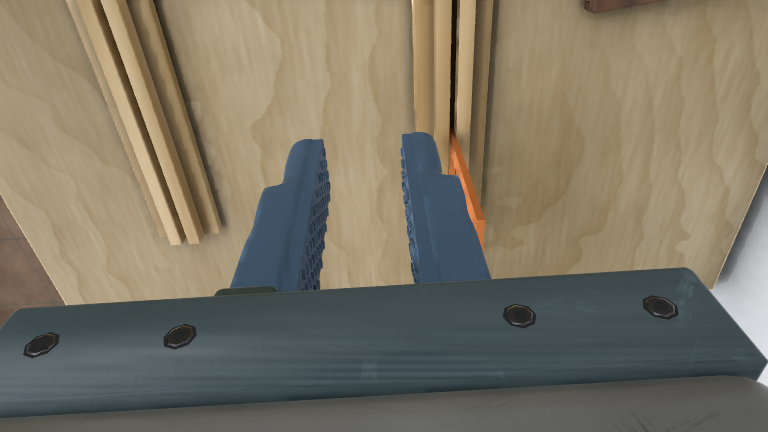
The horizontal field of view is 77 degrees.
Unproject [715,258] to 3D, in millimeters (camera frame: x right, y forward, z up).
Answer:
(294, 430, -38)

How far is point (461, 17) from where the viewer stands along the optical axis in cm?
29.2

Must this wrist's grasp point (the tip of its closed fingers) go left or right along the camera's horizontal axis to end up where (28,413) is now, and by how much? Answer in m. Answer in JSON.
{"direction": "left", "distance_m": 0.041}

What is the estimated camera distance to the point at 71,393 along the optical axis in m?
0.065

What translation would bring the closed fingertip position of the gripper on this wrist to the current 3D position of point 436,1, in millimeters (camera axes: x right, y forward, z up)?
(38, 124, 109)

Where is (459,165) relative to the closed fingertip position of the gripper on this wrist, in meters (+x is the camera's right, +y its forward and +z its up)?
(0.053, 0.137, 0.013)

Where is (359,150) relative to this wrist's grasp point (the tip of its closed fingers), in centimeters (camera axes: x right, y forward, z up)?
(-1.2, 19.9, 3.1)

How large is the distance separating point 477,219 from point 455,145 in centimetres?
8.6

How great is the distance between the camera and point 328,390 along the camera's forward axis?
0.063 m

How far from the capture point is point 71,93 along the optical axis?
333 millimetres

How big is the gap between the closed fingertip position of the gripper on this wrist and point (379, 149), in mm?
202

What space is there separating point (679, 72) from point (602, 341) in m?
0.339

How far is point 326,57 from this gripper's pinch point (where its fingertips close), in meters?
0.185

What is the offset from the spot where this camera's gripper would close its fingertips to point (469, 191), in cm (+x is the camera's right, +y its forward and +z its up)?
(5.5, 11.1, -0.4)

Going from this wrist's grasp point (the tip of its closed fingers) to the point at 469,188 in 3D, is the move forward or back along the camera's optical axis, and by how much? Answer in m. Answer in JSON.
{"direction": "forward", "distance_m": 0.113}

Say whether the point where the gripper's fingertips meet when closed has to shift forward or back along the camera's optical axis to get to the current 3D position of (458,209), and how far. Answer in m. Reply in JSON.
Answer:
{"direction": "back", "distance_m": 0.045}

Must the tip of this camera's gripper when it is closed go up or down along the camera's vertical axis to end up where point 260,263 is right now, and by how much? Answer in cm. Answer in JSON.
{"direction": "down", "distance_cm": 2.8}

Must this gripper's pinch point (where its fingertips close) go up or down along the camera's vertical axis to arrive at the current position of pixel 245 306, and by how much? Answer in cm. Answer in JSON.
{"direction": "down", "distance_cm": 3.2}

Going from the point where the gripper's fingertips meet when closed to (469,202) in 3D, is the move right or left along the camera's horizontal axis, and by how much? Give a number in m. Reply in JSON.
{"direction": "right", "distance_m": 0.054}
